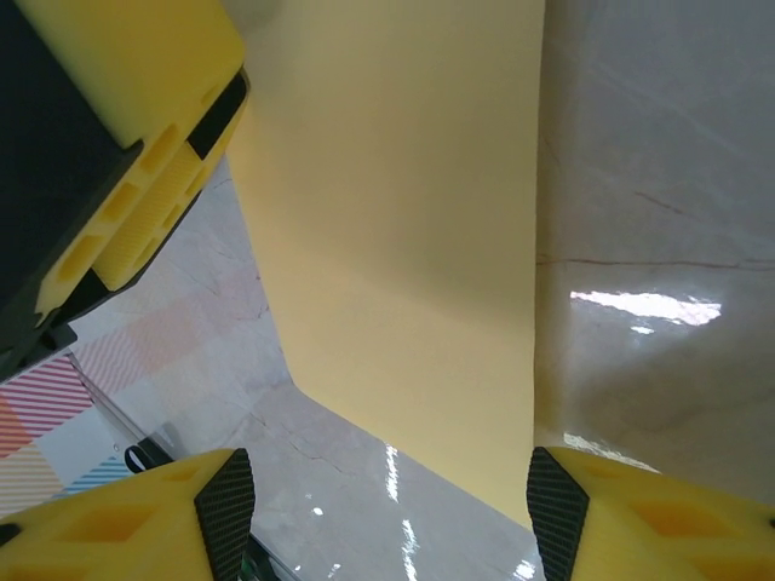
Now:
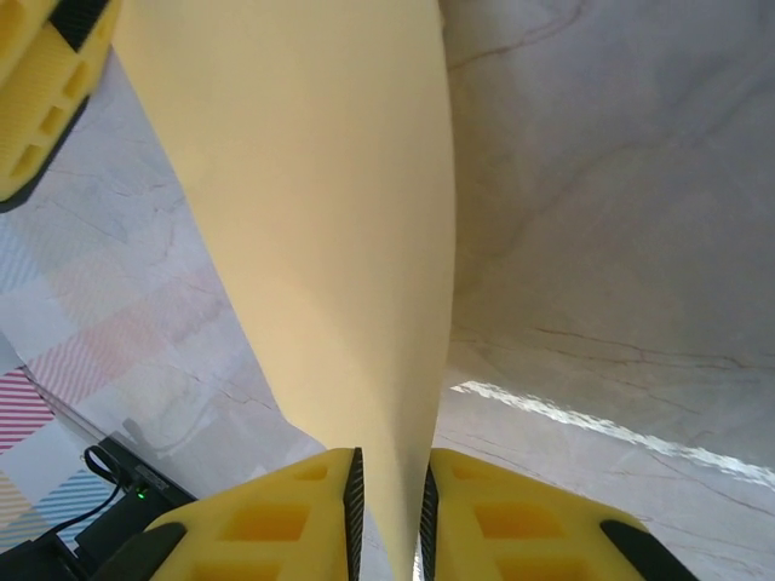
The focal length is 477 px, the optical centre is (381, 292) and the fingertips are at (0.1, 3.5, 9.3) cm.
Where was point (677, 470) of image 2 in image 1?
out of view
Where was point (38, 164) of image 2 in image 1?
[153, 251]
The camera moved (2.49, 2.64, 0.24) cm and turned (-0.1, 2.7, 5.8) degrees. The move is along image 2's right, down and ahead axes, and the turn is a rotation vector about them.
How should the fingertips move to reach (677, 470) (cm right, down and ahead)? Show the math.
Same point in image 1: out of view, so can't triangulate
Depth by eye ~ 8.7 cm
Right of the camera = (x - centre x) * depth / focal length = (677 - 381) * 8.7 / 477 = 5.4 cm
Down from the camera = (y - centre y) * depth / focal length = (470 - 292) * 8.7 / 477 = 3.2 cm
From the fingertips = (right, down, depth) - fingertips = (5.4, 3.2, 8.7) - (0.1, 3.5, 9.3) = (5.3, -0.3, -0.6) cm
Between the fingers? no
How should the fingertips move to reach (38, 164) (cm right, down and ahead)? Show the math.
Same point in image 1: (153, 251)
Lens distortion: small
Without the rotation = (153, 251) rotated by (0.1, -2.7, -5.8) degrees = (122, 274)
Parallax in y = 274 - 164 = 110 px
Pixels from centre = 274 - 292 = -18 px
Depth = (focal length * move down - pixels from centre * move ahead) / parallax = (477 * 2.64 - (-18) * 0.24) / 110 = (1259.28 - (-4.32)) / 110 = 1263.6 / 110 = 11.5 cm
Right of the camera = (x - centre x) * depth / focal length = (38 - 381) * 11.5 / 477 = -8.3 cm
Down from the camera = (y - centre y) * depth / focal length = (164 - 292) * 11.5 / 477 = -3.1 cm
From the fingertips = (right, down, depth) - fingertips = (-8.3, -3.1, 11.5) - (0.1, 3.5, 9.3) = (-8.4, -6.6, 2.2) cm
Between the fingers? no
